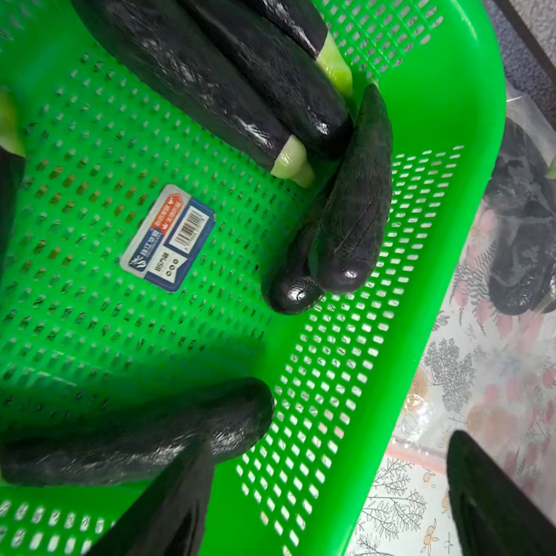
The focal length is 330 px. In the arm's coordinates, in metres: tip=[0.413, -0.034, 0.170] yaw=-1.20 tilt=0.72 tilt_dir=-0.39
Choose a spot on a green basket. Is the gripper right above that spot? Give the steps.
Green basket: pixel (96, 341)
Where the gripper would land: (213, 347)
Gap right in the picture ≈ -0.063 m
Gap up in the picture ≈ 0.009 m
Picture right, in the arm's axes = (cos(yaw), sin(yaw)) = (cos(-1.20), sin(-1.20)) = (0.362, -0.932)
Picture up, in the arm's axes = (-sin(yaw), cos(yaw)) = (0.932, 0.362)
Move = gap right × picture right + gap up × picture up = -0.063 × (0.362, -0.932) + 0.009 × (0.932, 0.362) = (-0.014, 0.062) m
Target = tip + move = (0.413, -0.034) + (-0.014, 0.062) = (0.399, 0.028) m
Length of the move = √((-0.014)² + 0.062²) = 0.064 m
Lined up (within 0.02 m)? 0.064 ≥ 0.02, so no
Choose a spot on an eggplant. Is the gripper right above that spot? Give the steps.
Eggplant: pixel (136, 19)
Where the gripper would land: (213, 347)
Gap right in the picture ≈ -0.047 m
Gap up in the picture ≈ 0.157 m
Picture right, in the arm's axes = (cos(yaw), sin(yaw)) = (cos(-1.20), sin(-1.20)) = (0.362, -0.932)
Picture up, in the arm's axes = (-sin(yaw), cos(yaw)) = (0.932, 0.362)
Move = gap right × picture right + gap up × picture up = -0.047 × (0.362, -0.932) + 0.157 × (0.932, 0.362) = (0.129, 0.101) m
Target = tip + move = (0.413, -0.034) + (0.129, 0.101) = (0.542, 0.067) m
Length of the move = √(0.129² + 0.101²) = 0.164 m
Lined up (within 0.02 m)? 0.164 ≥ 0.02, so no
